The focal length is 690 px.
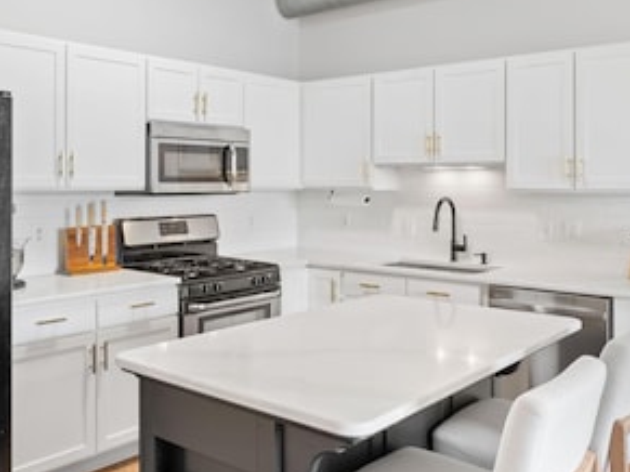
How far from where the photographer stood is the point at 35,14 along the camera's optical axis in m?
3.82

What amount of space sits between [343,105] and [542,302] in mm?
1962

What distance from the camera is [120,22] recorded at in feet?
14.0

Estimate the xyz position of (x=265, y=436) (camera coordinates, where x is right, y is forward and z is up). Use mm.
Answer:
(-123, 1741, -490)

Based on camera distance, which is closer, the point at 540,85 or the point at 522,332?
the point at 522,332

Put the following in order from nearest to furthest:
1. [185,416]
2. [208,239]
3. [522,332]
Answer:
[185,416], [522,332], [208,239]

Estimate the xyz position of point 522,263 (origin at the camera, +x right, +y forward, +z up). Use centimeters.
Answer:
(132, 437, -16)

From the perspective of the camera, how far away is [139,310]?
11.8ft

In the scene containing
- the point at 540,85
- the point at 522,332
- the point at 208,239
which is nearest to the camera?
the point at 522,332

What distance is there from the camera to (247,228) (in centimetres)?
515

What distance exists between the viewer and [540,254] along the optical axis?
431 centimetres

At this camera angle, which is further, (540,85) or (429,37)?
(429,37)

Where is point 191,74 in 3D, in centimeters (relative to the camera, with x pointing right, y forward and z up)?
(-77, 421, 101)

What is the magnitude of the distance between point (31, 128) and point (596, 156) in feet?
9.79

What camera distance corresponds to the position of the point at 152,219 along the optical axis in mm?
4379

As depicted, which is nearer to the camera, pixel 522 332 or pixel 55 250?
pixel 522 332

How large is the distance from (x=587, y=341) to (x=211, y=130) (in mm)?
2516

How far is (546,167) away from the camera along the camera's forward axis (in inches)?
153

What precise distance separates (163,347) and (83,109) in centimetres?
202

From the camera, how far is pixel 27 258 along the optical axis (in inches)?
150

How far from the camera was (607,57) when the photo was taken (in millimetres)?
3625

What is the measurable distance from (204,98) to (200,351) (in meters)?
2.56

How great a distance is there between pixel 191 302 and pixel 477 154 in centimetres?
191
